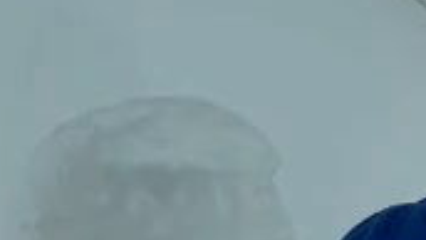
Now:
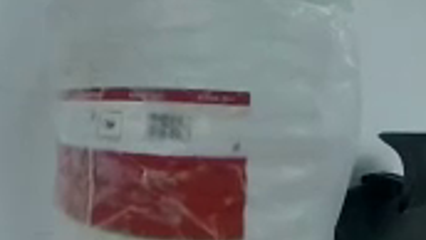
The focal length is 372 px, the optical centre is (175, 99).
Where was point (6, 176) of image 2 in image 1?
out of view
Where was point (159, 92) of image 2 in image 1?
out of view
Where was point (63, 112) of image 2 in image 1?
out of view
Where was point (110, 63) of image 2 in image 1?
out of view
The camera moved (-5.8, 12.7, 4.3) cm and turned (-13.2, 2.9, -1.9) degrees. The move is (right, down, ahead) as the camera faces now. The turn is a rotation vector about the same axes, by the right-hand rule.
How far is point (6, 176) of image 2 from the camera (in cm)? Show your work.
In image 1: out of view, so can't triangulate
Depth by eye ≈ 33.6 cm
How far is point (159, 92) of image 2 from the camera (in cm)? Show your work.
In image 1: out of view, so can't triangulate
Depth by eye ≈ 20.9 cm
